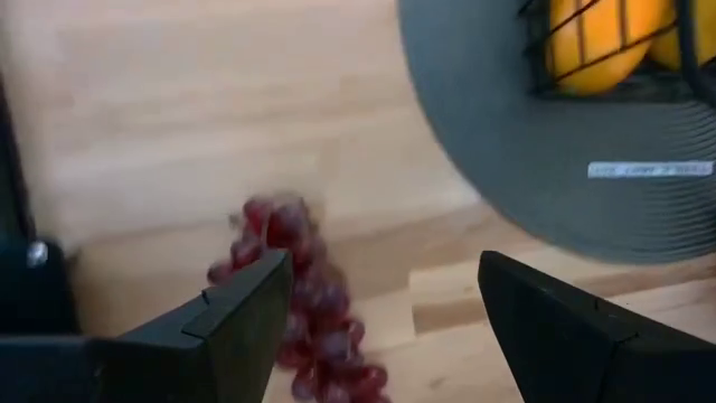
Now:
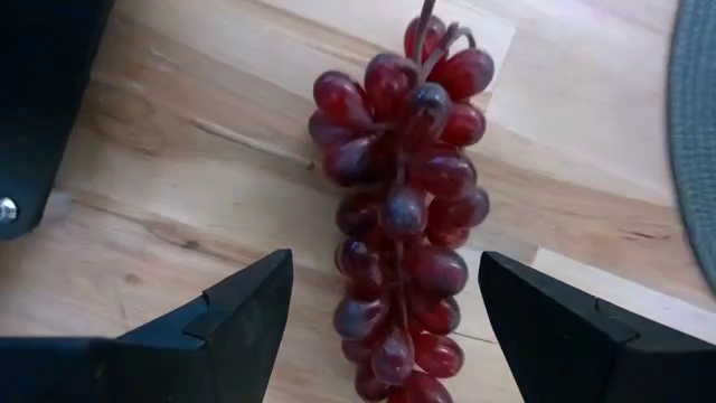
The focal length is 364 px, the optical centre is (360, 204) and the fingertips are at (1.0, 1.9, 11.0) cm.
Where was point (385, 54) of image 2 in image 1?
[236, 242]
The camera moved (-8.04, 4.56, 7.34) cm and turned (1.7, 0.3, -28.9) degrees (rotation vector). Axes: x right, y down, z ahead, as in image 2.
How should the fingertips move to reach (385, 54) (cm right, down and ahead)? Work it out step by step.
In image 1: (236, 242)
Lens distortion: small
Without the rotation = (236, 242) rotated by (-1.7, -0.3, 28.9) degrees = (228, 187)
Parallax in x = 228 - 385 = -157 px
Pixels from centre = 228 - 360 = -132 px
Depth = (focal length * move right - pixels from centre * move ahead) / parallax = (364 * (-8.04) - (-132) * 7.34) / (-157) = (-2926.56 - (-968.88)) / (-157) = -1957.68 / (-157) = 12.5 cm
Right of the camera = (x - centre x) * depth / focal length = (385 - 360) * 12.5 / 364 = 0.9 cm
Down from the camera = (y - centre y) * depth / focal length = (54 - 204) * 12.5 / 364 = -5.2 cm
Offset = (right, down, depth) - fingertips = (0.9, -5.2, 12.5) - (1.0, 1.9, 11.0) = (-0.1, -7.1, 1.5) cm
Would the fingertips close on that exact spot? no
